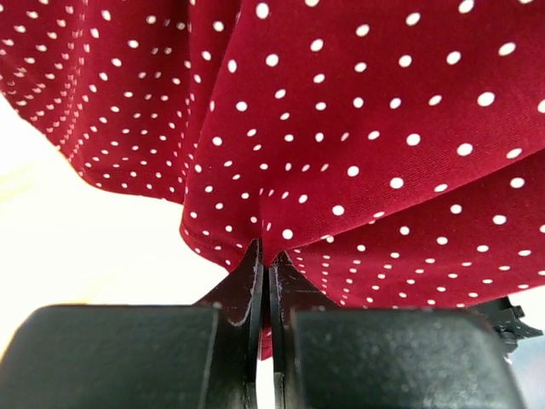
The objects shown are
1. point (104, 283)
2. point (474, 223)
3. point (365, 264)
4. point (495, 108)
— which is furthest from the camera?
point (104, 283)

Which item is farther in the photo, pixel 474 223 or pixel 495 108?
pixel 474 223

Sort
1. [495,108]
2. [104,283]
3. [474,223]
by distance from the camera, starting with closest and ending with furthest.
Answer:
[495,108] < [474,223] < [104,283]

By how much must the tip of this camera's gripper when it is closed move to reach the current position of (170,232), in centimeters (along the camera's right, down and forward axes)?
(-14.1, 1.5, 31.0)

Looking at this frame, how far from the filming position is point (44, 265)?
0.394m

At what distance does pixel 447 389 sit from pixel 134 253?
0.446 metres

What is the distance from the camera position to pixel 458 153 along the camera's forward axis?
0.103 metres

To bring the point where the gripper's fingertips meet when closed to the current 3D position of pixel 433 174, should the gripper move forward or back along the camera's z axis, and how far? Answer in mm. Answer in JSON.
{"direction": "back", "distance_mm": 41}

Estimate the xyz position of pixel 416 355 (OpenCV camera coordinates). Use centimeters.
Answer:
(1.4, 1.4, 3.1)

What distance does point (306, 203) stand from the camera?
0.131 metres

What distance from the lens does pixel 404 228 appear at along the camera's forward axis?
0.130 metres

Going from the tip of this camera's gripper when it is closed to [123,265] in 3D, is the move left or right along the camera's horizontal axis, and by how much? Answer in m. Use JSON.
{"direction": "left", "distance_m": 0.187}

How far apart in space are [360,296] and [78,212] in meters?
0.421

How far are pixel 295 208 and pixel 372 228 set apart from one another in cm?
3.3

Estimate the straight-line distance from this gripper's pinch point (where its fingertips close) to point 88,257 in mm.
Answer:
352

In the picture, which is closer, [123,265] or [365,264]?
[365,264]

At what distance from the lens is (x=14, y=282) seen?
374mm

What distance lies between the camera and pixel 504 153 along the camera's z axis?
9.9 centimetres

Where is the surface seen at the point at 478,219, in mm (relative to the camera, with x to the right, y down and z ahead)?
(75, 4, 120)

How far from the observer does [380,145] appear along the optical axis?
114 millimetres

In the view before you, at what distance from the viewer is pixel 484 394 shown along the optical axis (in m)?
0.029

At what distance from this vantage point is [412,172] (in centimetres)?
11.0

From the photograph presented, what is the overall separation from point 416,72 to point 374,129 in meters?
0.022

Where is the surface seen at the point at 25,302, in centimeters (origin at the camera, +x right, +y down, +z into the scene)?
(-27.6, 10.5, 36.5)

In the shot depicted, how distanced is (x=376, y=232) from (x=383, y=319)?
104 millimetres

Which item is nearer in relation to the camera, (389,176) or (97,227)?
(389,176)

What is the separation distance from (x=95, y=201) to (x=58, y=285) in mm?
127
